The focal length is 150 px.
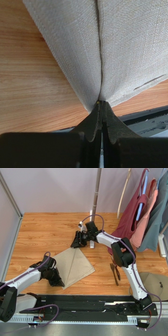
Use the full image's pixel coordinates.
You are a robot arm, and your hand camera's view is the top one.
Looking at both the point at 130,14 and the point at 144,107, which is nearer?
the point at 130,14

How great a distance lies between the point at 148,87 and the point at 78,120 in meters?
0.09

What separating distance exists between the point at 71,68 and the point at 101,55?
0.91 inches

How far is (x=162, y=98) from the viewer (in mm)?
230

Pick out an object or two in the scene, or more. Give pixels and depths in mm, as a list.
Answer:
- cloth (148, 42): 115 mm

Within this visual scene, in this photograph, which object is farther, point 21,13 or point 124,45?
point 124,45

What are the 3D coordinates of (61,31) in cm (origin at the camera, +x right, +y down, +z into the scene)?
(-1.2, -2.8, 8.3)

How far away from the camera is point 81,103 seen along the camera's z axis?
150 millimetres

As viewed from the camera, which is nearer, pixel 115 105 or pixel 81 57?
pixel 81 57

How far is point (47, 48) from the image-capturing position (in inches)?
3.60

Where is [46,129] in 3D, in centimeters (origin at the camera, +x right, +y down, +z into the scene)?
(-3.9, 4.7, 16.3)

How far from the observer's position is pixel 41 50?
91 mm

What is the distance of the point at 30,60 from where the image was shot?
94 millimetres

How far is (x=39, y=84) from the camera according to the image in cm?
11.1

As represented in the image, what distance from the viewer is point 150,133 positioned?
36.7 cm

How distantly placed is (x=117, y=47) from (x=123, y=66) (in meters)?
0.02

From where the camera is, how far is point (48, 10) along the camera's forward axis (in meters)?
0.07

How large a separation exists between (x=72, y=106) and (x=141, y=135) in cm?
26.4
